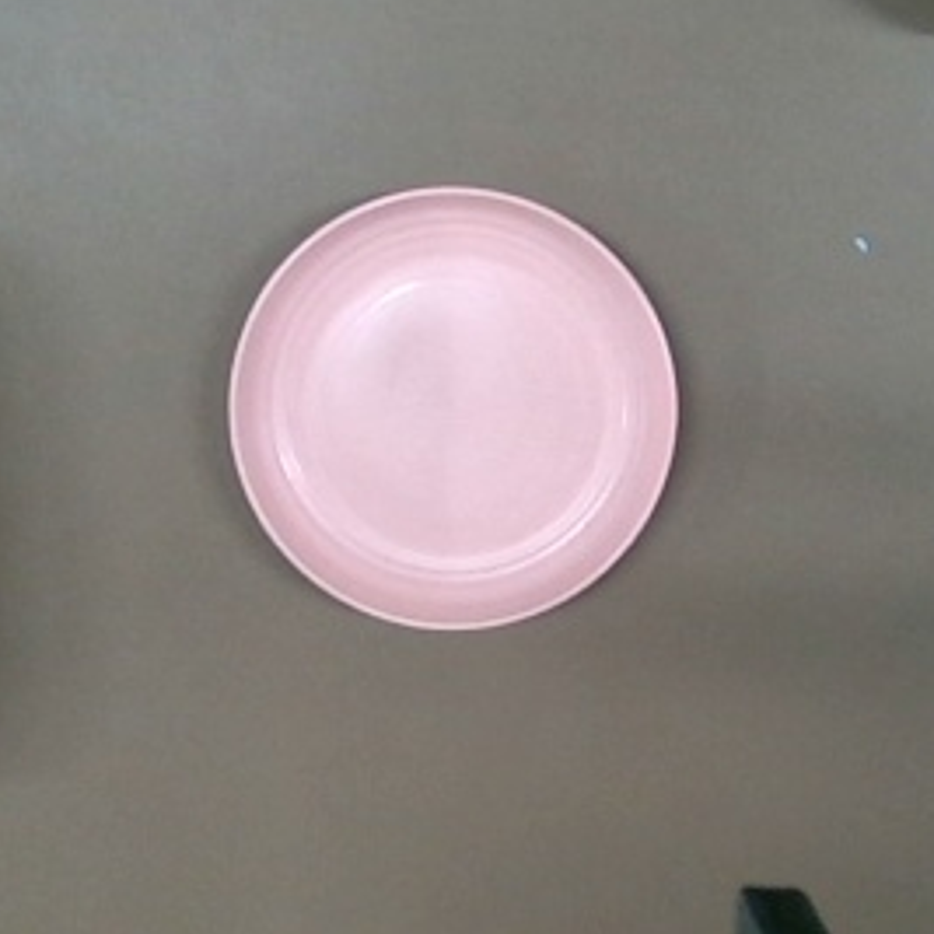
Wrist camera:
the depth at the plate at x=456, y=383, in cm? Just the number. 62.6
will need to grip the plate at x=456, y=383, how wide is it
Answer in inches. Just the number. 7.9
